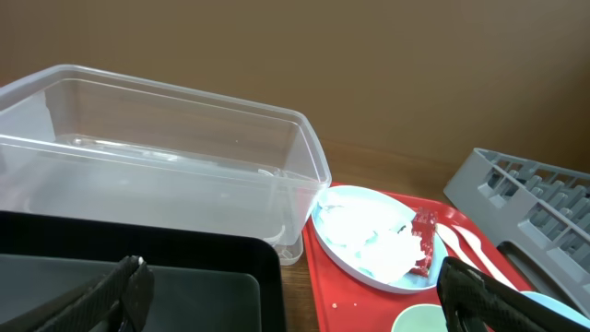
(1) Still short of the red snack wrapper after the jaws advance 10 centimetres straight ahead?
Solution: yes
(2) gripper has to go left to reach the red snack wrapper?
Solution: no
(3) can u tell if the white plastic fork at x=474, y=243 is left or right of gripper
Solution: Easy: right.
(4) I want to know how far the light blue plate at x=412, y=284 is from the camera. Answer in centimeters.
Solution: About 34.4 centimetres from the camera.
(5) How far sideways must you move the gripper to be aligned with the light blue plate at x=412, y=284? Answer in centimeters.
Solution: 13.5 centimetres right.
